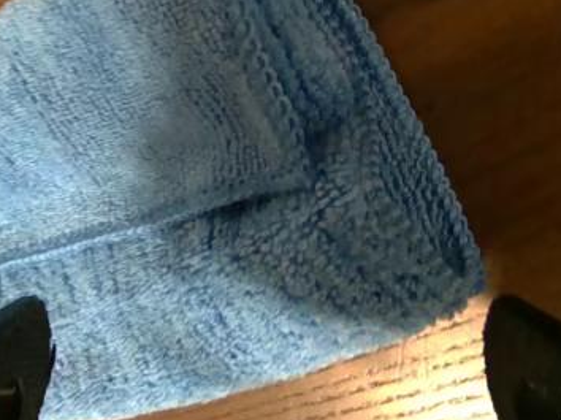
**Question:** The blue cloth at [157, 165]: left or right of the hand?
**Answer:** Left

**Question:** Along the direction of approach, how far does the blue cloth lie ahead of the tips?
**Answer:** 0.032 m

